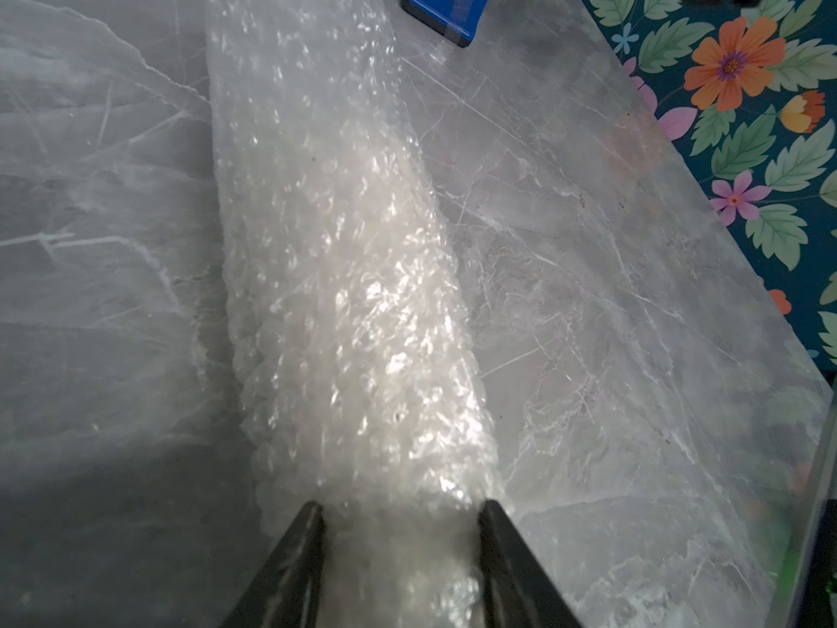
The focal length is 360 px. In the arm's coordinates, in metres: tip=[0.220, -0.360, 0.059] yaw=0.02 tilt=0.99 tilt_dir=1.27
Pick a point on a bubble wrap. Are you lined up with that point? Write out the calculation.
Bubble wrap: at (348, 268)
Spot straight below the gripper: (409, 518)
Offset right in the image ≈ -0.024 m
Offset up in the image ≈ 0.059 m
Image right, in the arm's axes = (cos(yaw), sin(yaw)) = (cos(0.02), sin(0.02)) = (1.000, 0.020)
Image up, in the arm's axes = (-sin(yaw), cos(yaw)) = (-0.020, 1.000)
Move = offset right × image right + offset up × image up = -0.024 × (1.000, 0.020) + 0.059 × (-0.020, 1.000) = (-0.025, 0.059) m
New position = tip + move = (0.220, -0.360) + (-0.025, 0.059) = (0.195, -0.301) m
Length of the move = √((-0.025)² + 0.059²) = 0.064 m
Lined up (within 0.02 m)? 0.064 ≥ 0.02, so no
